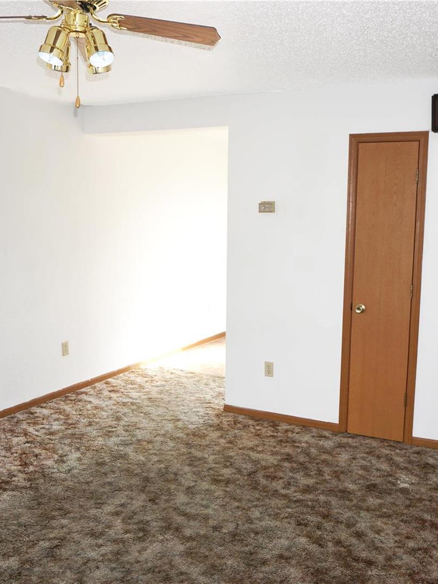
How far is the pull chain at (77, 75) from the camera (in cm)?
211.0
